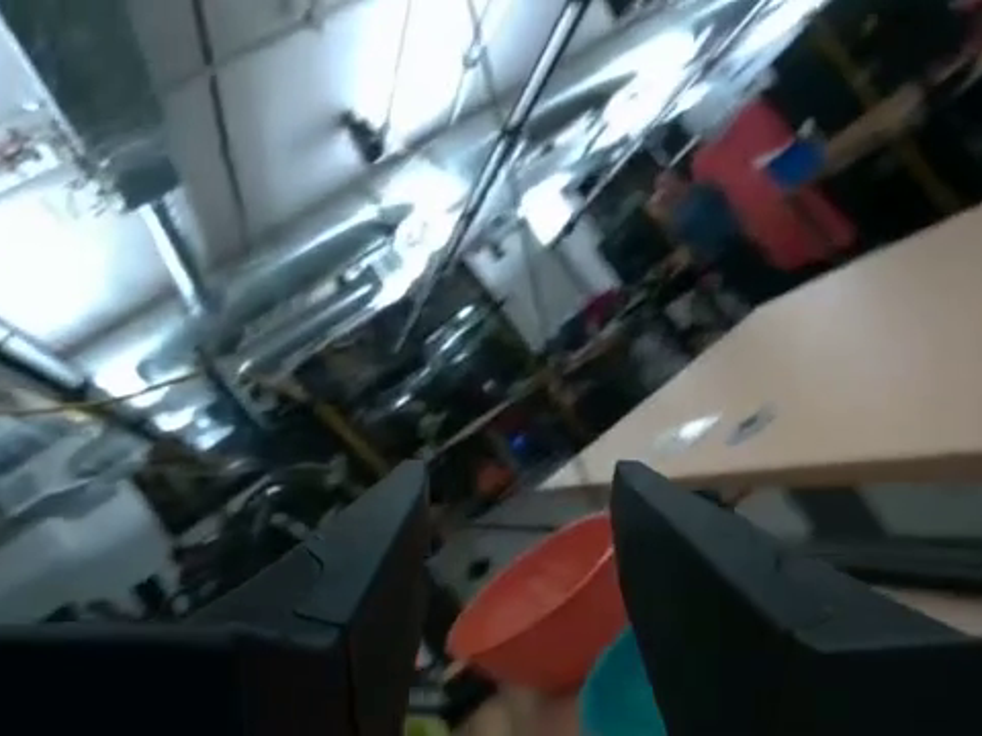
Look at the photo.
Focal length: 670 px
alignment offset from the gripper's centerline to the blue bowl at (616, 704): Right by 98 millimetres, down by 322 millimetres
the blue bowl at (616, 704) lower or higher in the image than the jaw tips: Lower
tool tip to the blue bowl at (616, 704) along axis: 251 millimetres
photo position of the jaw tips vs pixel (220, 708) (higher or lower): Higher
